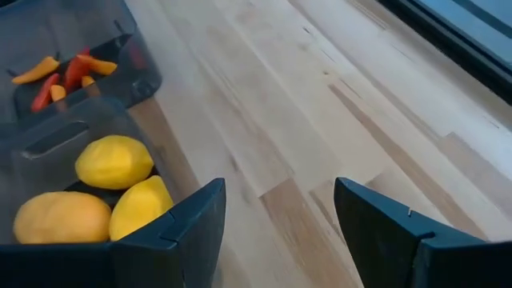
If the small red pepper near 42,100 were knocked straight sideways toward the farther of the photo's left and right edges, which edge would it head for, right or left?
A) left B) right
B
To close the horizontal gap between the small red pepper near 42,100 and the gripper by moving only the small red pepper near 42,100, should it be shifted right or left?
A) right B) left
A
